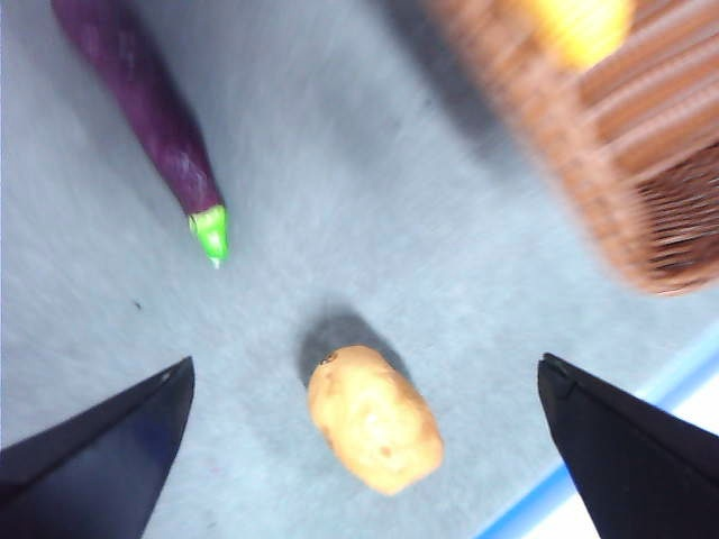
potato pixel = (374, 419)
point (126, 363) range from camera = 30.3 centimetres
point (370, 243) camera range = 32.9 centimetres
